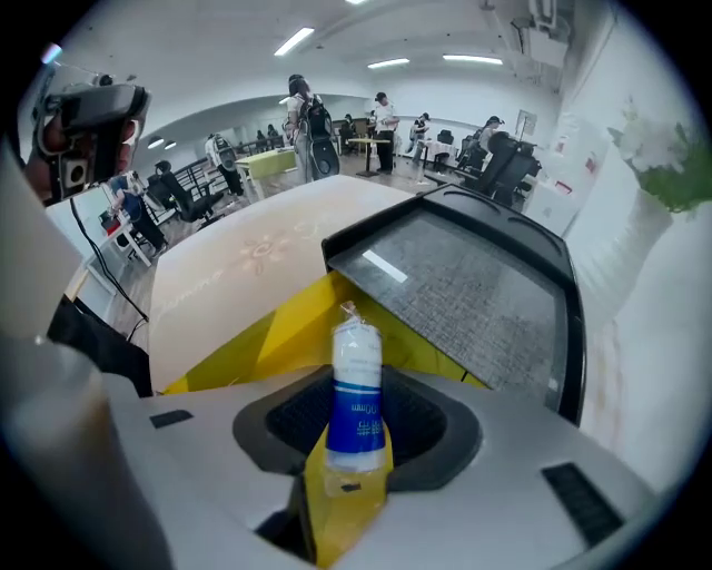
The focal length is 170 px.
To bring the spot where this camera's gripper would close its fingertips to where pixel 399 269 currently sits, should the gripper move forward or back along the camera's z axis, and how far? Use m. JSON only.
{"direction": "forward", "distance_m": 0.022}

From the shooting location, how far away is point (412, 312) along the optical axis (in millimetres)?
105

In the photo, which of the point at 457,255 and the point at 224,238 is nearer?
the point at 457,255

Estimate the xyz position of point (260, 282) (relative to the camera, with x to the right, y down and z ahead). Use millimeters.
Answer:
(-126, -2, 207)

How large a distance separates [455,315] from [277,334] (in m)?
0.140

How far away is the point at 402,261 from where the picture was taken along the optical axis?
0.135 metres

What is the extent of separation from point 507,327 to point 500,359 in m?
0.029

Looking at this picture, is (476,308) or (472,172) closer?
(476,308)

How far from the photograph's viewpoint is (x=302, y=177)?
1.787 metres

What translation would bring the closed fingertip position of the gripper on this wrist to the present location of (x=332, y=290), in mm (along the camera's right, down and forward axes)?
(-15, -48, 47)

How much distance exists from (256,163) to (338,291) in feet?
6.691

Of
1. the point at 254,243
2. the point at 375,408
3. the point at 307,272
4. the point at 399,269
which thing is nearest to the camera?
the point at 375,408

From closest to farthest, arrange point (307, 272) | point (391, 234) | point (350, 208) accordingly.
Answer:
point (391, 234) < point (307, 272) < point (350, 208)

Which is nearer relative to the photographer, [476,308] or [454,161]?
[476,308]

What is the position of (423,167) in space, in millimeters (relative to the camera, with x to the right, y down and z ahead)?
(1883, -3243, 3945)

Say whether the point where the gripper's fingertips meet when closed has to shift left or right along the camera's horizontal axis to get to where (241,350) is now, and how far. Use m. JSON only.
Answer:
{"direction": "left", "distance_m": 0.084}

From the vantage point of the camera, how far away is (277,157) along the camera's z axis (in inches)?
59.33

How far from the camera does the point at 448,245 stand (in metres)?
0.151

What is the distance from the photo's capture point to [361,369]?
4.07 inches

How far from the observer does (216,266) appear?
0.766 ft

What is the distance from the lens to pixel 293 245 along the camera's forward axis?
0.257 m

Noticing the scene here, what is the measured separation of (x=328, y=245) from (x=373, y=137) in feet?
12.975

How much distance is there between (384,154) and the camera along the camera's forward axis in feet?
10.238

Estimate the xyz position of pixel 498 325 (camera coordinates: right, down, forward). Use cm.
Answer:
(10.2, 3.0, 9.7)

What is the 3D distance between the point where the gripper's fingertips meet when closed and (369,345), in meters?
0.020

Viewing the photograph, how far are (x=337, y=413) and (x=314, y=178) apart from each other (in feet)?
7.091

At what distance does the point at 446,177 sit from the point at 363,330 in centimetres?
469.1
